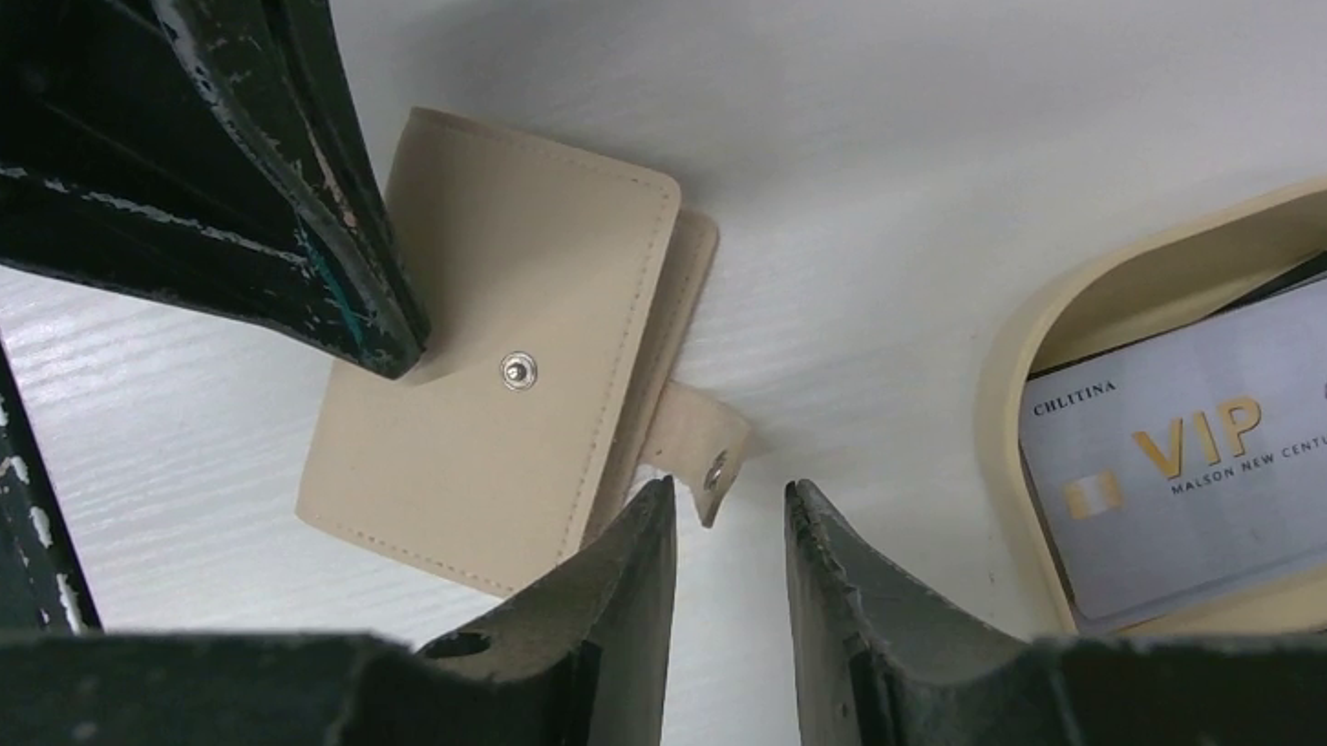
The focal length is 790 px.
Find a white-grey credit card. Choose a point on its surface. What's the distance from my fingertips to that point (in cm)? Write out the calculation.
Where the fingertips would meet: pixel (727, 494), depth ≈ 15.0 cm
White-grey credit card: pixel (1243, 447), depth ≈ 16.8 cm
Forward = object depth - fingertip depth = 16.8 - 15.0 = 1.8 cm
Right of the fingertips ≈ 11.0 cm
Down from the fingertips ≈ -0.8 cm
Distance = sqrt(forward^2 + right^2 + down^2) = sqrt(1.8^2 + 11.0^2 + (-0.8)^2) = 11.2 cm
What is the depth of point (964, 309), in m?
0.19
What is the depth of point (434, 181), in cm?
17.9
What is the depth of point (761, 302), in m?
0.19
